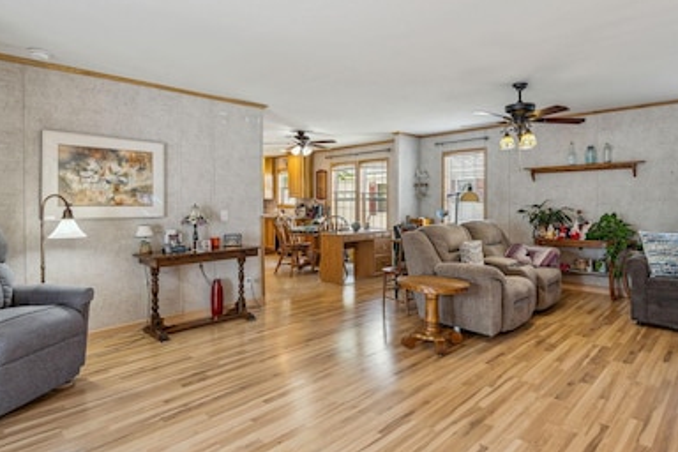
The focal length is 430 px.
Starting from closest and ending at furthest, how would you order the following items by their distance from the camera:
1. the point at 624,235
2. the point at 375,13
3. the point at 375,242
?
the point at 375,13 → the point at 624,235 → the point at 375,242

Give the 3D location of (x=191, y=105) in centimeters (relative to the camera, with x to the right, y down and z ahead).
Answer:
(-167, -143, 515)

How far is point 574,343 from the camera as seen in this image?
12.6ft

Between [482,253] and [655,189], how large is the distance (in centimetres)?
250

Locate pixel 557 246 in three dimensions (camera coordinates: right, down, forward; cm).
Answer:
(321, 29, 597)

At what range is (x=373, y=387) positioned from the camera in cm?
312

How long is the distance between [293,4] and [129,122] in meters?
2.79

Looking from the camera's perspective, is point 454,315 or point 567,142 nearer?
point 454,315

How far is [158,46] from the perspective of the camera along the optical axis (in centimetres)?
364

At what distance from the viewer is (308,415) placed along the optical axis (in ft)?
9.12

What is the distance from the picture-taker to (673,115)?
5003 mm

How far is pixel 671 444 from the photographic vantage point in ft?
7.34

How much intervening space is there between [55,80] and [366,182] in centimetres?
583

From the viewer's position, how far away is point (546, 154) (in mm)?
6293

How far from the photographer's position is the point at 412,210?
8311mm

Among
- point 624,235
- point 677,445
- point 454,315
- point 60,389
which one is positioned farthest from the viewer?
point 624,235

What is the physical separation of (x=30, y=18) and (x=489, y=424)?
4.04 m

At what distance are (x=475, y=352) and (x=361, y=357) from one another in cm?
101

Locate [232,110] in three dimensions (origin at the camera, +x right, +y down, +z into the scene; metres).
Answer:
(-1.29, -1.47, 5.47)

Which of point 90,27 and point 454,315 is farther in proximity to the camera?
point 454,315

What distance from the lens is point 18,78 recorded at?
4.13 metres

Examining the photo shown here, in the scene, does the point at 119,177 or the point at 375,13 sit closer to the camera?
the point at 375,13

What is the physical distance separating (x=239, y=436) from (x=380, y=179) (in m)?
6.67
